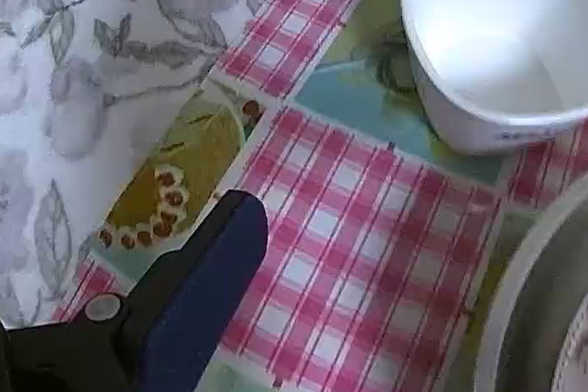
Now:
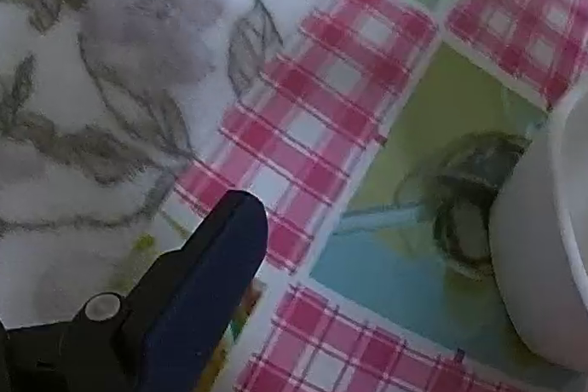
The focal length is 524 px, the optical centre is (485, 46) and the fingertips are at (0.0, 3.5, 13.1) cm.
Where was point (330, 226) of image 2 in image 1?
[308, 73]
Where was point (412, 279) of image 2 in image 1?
[361, 100]
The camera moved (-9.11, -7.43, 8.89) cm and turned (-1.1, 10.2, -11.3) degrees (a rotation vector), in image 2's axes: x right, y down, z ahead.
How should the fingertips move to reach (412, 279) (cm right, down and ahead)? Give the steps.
Same point in image 1: (361, 100)
Lens distortion: too large to triangulate
Estimated depth ≈ 16.4 cm
Right of the camera ≈ -2.5 cm
Down from the camera ≈ 7.9 cm
Offset = (right, down, depth) − fingertips = (-2.5, 7.9, 16.4) − (0.0, 3.5, 13.1) = (-2.5, 4.4, 3.3) cm
Between the fingers? no
